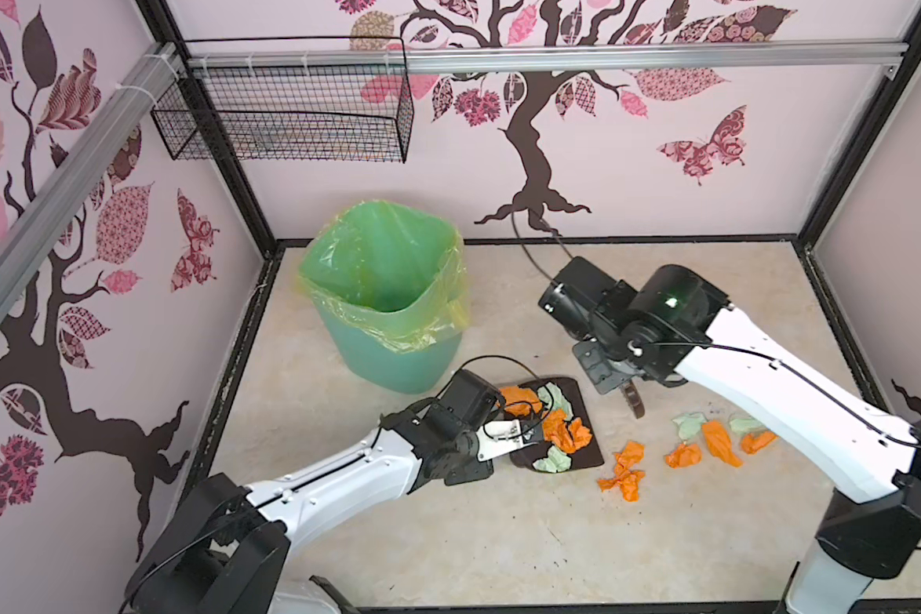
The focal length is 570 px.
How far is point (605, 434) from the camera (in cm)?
94.5
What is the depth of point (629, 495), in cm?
88.0
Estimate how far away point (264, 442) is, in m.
0.943
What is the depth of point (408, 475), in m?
0.588
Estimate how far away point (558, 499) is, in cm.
88.4
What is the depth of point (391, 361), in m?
0.837
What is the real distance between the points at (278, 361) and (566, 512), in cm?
58.0
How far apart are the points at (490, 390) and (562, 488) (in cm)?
29.2
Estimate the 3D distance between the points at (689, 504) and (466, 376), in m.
0.439
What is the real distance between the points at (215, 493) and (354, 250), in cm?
53.8
